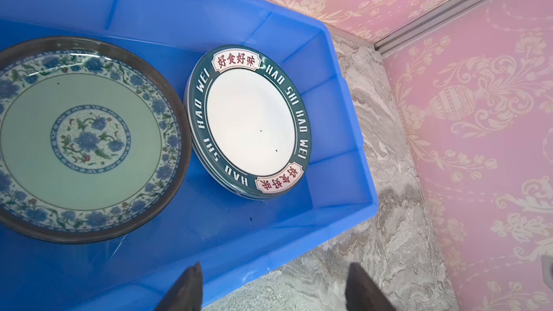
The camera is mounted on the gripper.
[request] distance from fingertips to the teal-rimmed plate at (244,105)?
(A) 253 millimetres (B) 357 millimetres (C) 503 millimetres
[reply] A
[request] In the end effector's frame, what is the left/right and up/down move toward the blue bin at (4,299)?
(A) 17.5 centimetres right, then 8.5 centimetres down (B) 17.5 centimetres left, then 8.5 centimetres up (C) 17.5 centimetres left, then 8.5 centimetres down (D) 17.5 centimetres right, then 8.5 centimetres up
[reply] C
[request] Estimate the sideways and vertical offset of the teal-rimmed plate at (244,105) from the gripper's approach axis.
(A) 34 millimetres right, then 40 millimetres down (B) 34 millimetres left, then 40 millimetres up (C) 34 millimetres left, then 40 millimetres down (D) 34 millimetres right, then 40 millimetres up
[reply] C
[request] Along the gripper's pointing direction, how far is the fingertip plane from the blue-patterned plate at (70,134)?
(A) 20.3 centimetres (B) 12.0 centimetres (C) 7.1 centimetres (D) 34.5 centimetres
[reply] B
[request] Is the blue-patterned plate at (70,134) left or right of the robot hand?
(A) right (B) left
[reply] B
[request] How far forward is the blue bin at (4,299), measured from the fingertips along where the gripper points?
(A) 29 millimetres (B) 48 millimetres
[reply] B
